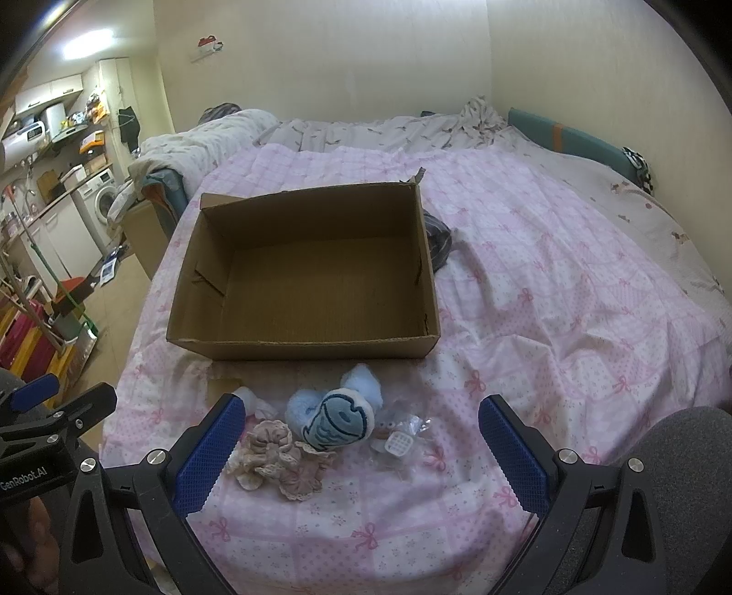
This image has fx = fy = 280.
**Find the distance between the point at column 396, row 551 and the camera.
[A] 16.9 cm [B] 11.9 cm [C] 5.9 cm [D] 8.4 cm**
[A] 16.9 cm

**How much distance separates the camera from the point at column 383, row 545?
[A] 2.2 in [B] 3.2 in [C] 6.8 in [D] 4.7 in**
[C] 6.8 in

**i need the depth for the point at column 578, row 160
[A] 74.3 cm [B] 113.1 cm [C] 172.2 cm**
[A] 74.3 cm

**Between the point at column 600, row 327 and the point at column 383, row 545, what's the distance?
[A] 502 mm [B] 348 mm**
[B] 348 mm

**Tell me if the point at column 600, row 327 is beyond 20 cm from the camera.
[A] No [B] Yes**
[B] Yes

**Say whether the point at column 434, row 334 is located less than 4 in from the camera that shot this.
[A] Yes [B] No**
[B] No

